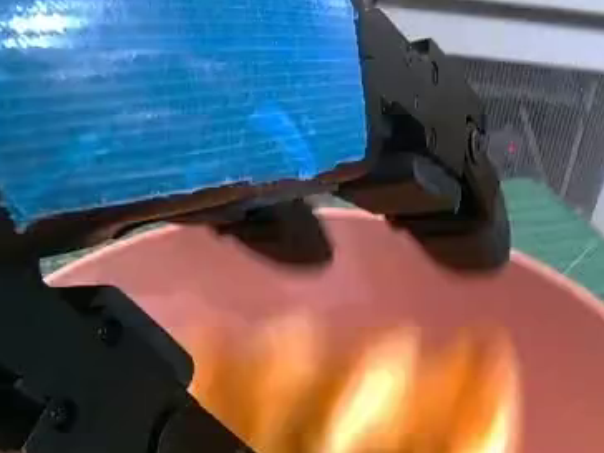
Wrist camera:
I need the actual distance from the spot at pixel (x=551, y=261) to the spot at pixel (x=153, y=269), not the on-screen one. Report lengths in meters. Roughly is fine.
0.26
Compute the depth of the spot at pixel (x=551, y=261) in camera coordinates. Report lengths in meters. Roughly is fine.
0.38
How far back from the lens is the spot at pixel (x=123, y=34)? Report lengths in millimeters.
64
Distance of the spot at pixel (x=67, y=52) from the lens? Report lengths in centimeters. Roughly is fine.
6
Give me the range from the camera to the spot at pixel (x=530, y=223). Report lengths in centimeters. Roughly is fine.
42
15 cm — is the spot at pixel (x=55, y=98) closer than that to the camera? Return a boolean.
true
